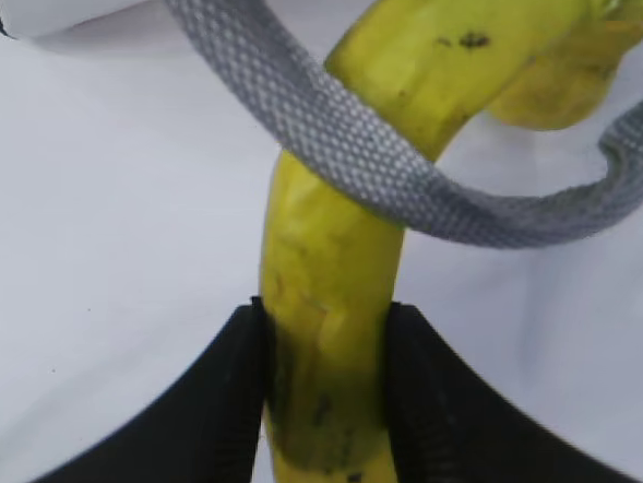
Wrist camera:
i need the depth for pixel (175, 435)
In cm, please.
7.2 centimeters

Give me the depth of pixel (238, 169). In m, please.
0.277 meters

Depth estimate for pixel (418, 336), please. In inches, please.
3.9 inches

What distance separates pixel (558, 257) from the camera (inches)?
12.1 inches

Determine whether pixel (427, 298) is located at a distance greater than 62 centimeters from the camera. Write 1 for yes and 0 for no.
0

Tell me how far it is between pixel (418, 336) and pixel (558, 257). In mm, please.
238 millimeters

